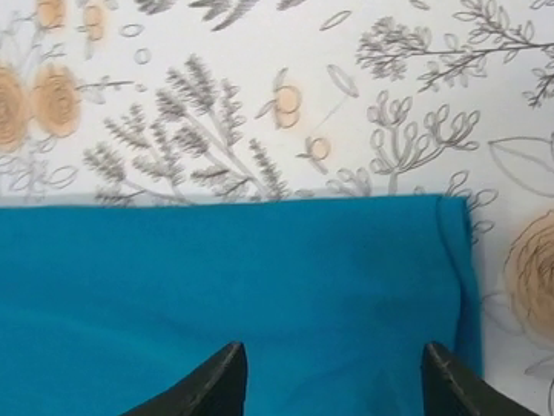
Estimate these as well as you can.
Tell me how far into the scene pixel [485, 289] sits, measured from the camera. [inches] 6.8in or so.
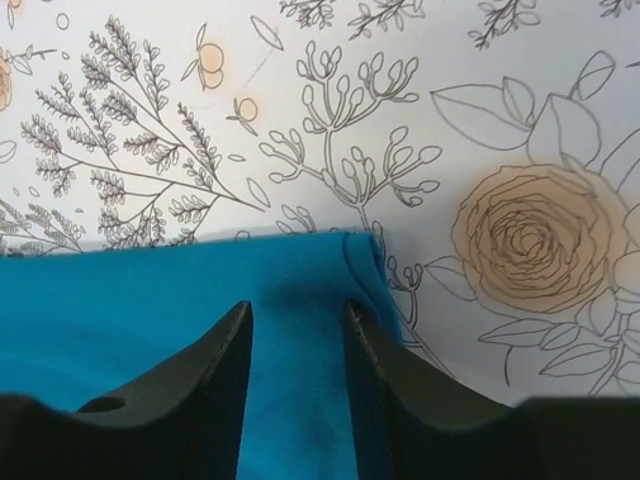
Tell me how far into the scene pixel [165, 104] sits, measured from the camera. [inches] 6.6in or so.
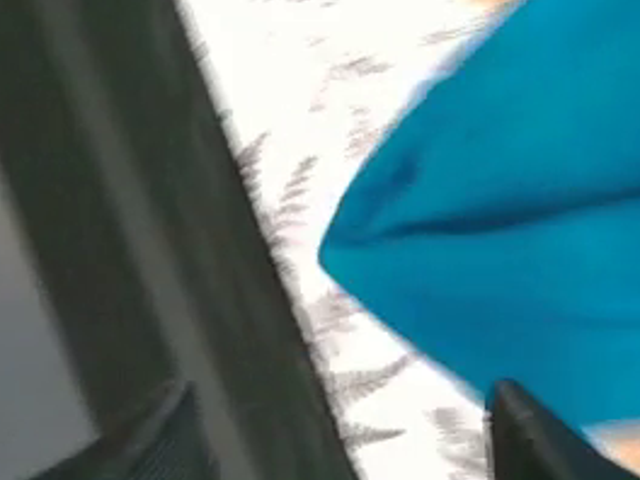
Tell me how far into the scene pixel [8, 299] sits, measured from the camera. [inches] 16.3in or so.
